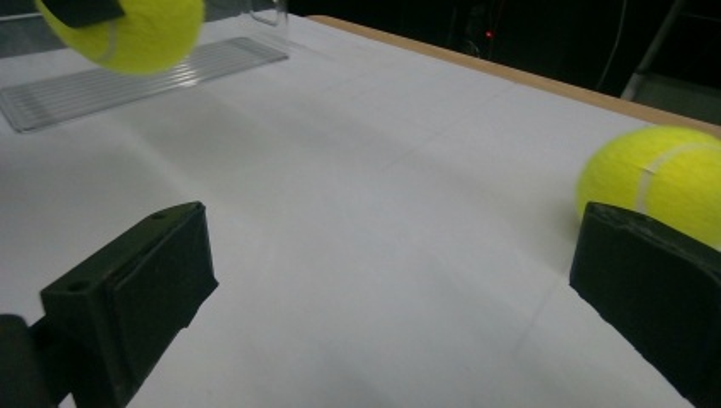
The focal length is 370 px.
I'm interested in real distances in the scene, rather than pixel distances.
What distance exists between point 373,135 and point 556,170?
0.430ft

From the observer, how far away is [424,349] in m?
0.148

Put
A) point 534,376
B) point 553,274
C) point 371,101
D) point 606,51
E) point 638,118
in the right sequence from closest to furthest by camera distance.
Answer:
point 534,376
point 553,274
point 371,101
point 638,118
point 606,51

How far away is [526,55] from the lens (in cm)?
152.3

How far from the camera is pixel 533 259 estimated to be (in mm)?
189

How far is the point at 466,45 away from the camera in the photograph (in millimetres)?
1688

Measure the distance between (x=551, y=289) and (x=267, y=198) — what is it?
0.157m

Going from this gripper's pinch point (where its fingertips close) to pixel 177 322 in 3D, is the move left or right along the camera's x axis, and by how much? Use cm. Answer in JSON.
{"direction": "left", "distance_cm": 4.6}

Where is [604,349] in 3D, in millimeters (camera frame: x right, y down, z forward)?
(101, 60, 151)

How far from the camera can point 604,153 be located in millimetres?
176

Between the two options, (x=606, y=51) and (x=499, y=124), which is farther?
(x=606, y=51)

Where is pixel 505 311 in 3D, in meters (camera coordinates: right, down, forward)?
(0.065, 0.047, 0.163)

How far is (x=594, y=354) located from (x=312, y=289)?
121mm

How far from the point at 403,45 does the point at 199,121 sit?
31.3 centimetres

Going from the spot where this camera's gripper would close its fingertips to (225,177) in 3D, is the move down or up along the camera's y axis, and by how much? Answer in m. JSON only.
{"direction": "up", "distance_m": 0.025}

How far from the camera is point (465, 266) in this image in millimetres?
183

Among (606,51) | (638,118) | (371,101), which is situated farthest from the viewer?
(606,51)

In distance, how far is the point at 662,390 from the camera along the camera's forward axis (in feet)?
0.459

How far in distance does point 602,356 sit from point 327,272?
0.397ft

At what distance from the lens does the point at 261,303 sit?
0.530 ft

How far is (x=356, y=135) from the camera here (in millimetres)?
277

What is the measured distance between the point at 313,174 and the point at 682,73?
1.481m

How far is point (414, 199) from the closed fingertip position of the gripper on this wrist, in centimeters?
11.3

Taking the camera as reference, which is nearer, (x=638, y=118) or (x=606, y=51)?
(x=638, y=118)

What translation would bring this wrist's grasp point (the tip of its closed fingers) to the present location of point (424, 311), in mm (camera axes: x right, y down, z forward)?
(20, 39, 49)

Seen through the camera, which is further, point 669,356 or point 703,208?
point 703,208

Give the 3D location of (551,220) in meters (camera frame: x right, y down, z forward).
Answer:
(0.111, 0.009, 0.212)
